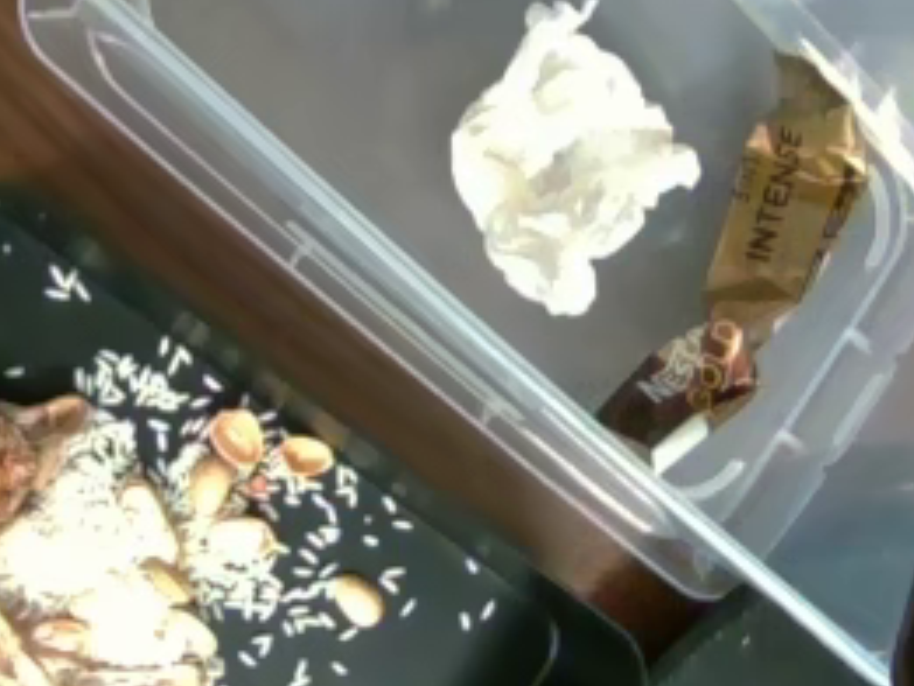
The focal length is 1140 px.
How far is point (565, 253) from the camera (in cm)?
34.3
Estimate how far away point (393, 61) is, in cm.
36.8
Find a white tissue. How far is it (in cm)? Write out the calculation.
Pixel: (572, 159)
Opposite edges: (486, 246), (629, 74)
Size in pixels = sqrt((629 - 486)^2 + (246 - 74)^2) = 224 px
Physical size: about 7.0 cm
Depth = focal length * physical size / size in pixels = 1140 * 7.0 / 224 = 35.6 cm
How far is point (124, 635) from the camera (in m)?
0.34
